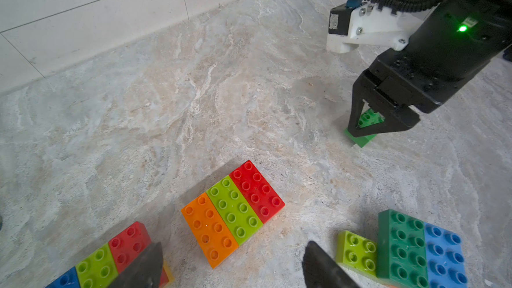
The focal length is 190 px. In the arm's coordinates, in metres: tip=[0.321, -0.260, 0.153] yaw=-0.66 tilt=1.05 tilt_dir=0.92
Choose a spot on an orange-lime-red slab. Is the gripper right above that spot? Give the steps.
Orange-lime-red slab: pixel (232, 211)
Where the gripper would land: (236, 262)
Offset right in the image ≈ -0.003 m
Offset up in the image ≈ 0.041 m
Image right, in the arm's axes = (cos(yaw), sin(yaw)) = (cos(-0.66), sin(-0.66)) = (0.790, -0.613)
Image up, in the arm's axes = (-sin(yaw), cos(yaw)) = (0.613, 0.790)
Move = offset right × image right + offset up × image up = -0.003 × (0.790, -0.613) + 0.041 × (0.613, 0.790) = (0.023, 0.034) m
New position = tip + move = (0.321, -0.260) + (0.023, 0.034) = (0.344, -0.226) m
Distance to move = √(0.023² + 0.034²) = 0.041 m
Lined up (within 0.02 m)? 0.041 ≥ 0.02, so no
